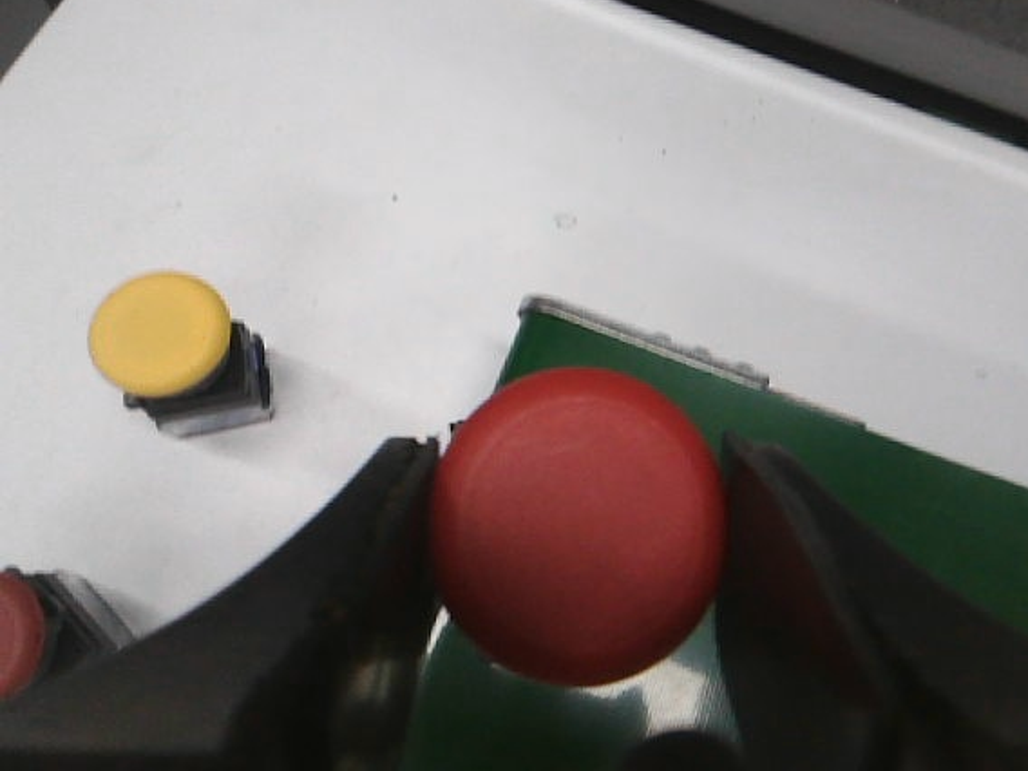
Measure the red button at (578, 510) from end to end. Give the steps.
True size ≈ 3.8 cm
Endpoints: (578, 370), (578, 685)
Apparent size = 685 - 370 = 315 px
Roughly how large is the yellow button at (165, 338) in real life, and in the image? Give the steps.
True size ≈ 3.7 cm
Endpoints: (117, 290), (204, 377)
Apparent size = √((204 - 117)² + (377 - 290)²) = 123 px
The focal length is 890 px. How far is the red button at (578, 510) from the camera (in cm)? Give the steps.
Depth = focal length · true size / apparent size = 890 · 3.8 / 315 = 10.7 cm
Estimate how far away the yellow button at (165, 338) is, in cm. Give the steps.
Depth = focal length · true size / apparent size = 890 · 3.7 / 123 = 26.8 cm
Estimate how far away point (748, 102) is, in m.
0.397
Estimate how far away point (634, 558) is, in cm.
10.7
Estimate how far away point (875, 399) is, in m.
0.352
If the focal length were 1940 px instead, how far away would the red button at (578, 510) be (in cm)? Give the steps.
Depth = focal length · true size / apparent size = 1940 · 3.8 / 315 = 23.4 cm
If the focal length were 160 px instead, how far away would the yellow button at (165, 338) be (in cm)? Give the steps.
Depth = focal length · true size / apparent size = 160 · 3.7 / 123 = 4.8 cm
